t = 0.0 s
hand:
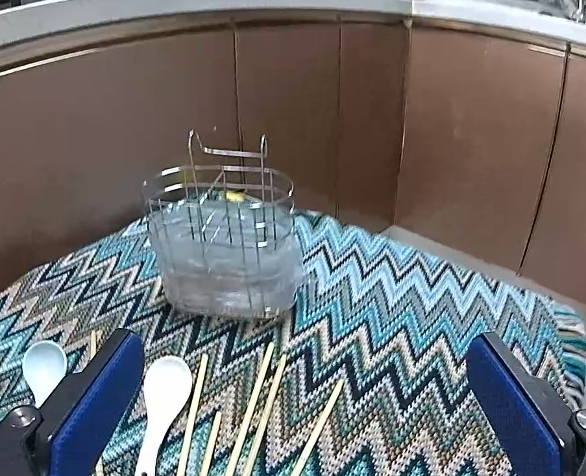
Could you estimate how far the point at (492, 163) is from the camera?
approximately 97.7 centimeters

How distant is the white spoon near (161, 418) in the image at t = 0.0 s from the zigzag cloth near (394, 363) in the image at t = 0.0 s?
approximately 20.9 centimeters

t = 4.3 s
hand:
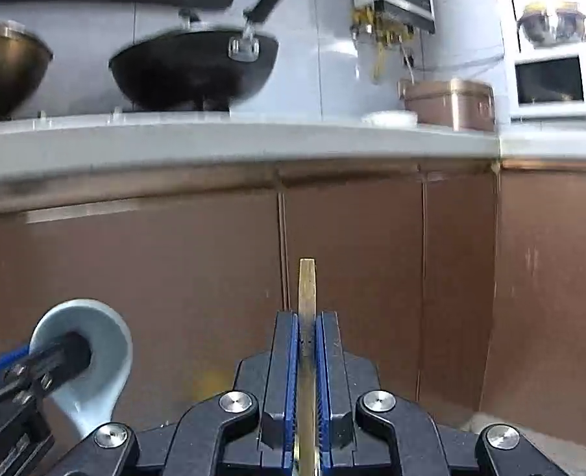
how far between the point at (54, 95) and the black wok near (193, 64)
approximately 43.2 centimeters

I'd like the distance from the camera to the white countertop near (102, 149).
approximately 32.9 centimeters

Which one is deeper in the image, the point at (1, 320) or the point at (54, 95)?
the point at (54, 95)

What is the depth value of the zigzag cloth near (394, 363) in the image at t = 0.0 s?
approximately 34.5 centimeters

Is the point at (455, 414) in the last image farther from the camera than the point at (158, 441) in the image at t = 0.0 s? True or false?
true

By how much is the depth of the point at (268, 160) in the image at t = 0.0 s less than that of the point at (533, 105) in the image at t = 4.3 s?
37.5 centimeters

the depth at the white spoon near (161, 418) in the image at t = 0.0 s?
approximately 28.8 centimeters

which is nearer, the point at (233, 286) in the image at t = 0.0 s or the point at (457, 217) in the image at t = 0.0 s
the point at (233, 286) in the image at t = 0.0 s

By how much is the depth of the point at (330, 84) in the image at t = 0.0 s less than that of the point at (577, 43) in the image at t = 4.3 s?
13.3 centimeters

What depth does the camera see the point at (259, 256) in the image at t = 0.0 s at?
approximately 35.9 centimeters

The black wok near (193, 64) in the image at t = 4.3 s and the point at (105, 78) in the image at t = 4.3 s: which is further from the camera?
the point at (105, 78) in the image at t = 4.3 s

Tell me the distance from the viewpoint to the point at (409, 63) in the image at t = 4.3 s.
approximately 145.2 centimeters

